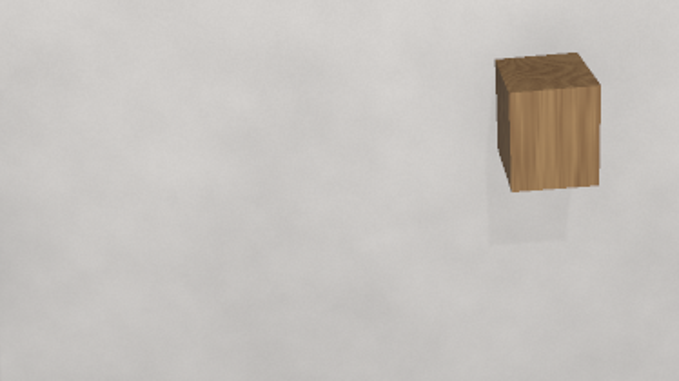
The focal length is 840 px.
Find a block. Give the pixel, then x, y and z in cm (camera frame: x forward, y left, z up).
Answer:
[549,122], at (25.3, -6.4, 2.1)

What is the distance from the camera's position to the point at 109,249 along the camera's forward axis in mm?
318

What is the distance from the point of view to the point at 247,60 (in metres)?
0.282

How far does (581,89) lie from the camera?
248 mm

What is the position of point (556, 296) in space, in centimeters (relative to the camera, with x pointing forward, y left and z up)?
(32.0, -8.2, -4.0)

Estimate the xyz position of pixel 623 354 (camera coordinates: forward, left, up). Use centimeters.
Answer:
(33.1, -11.2, -6.4)

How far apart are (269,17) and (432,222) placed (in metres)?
0.095

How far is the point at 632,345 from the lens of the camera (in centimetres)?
32.9

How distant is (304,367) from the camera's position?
1.113ft

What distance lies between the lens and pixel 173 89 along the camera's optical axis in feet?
0.945

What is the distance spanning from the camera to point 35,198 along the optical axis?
0.309 m

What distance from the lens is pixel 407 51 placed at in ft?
0.914
